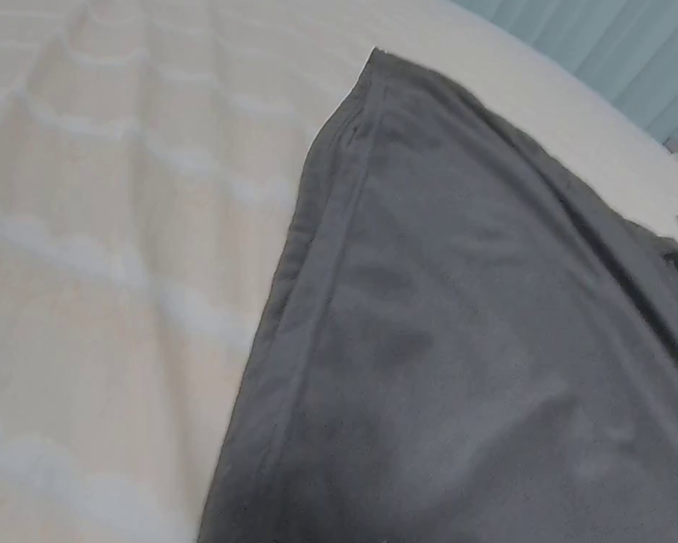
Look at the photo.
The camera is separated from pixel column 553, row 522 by 11.6 centimetres.
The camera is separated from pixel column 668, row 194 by 60.8 centimetres.
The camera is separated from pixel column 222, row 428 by 11.0 centimetres.
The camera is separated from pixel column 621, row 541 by 11.5 centimetres.
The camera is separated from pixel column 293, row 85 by 27.1 centimetres.
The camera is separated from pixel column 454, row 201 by 22.5 centimetres.
